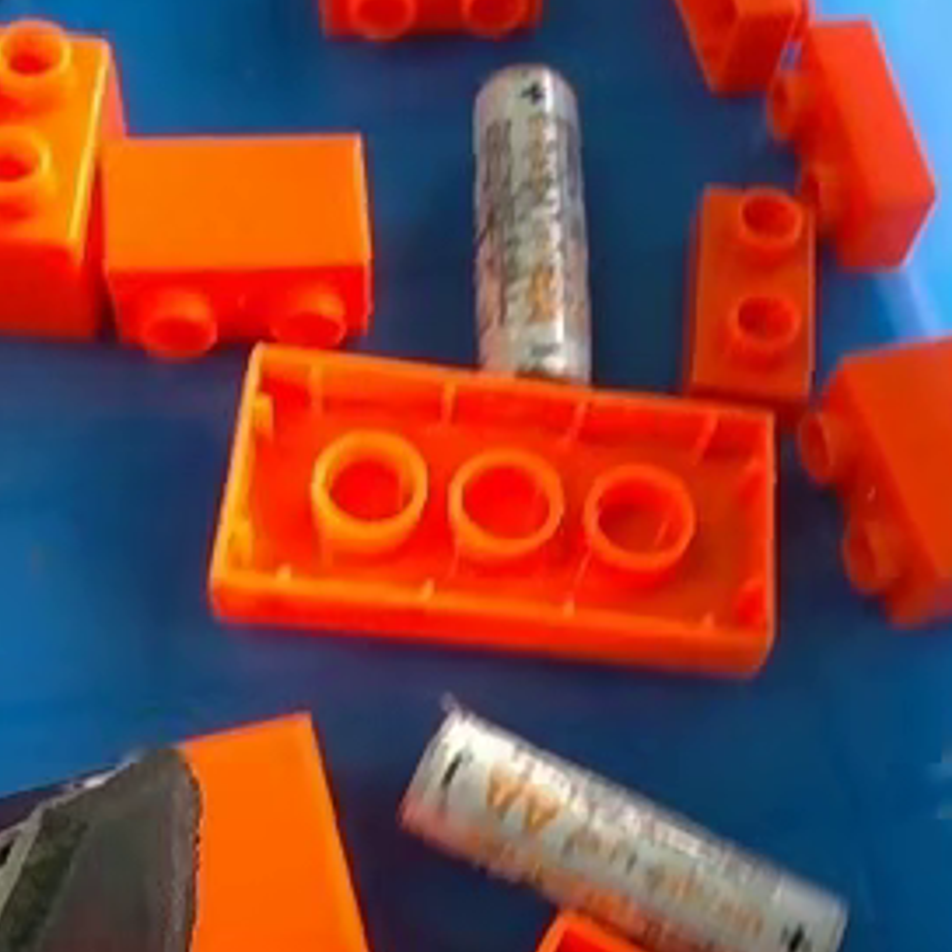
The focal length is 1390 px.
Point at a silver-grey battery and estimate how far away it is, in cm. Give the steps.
Position in the image: (491, 799)
Endpoints: (599, 914), (652, 808)
Size in the image = √((652 - 599)² + (914 - 808)²) = 119 px
True size ≈ 1.2 cm
Depth = focal length × true size / size in the image = 1390 × 1.2 / 119 = 14.0 cm
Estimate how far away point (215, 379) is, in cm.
16.4
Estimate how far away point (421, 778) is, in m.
0.142
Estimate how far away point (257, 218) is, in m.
0.157
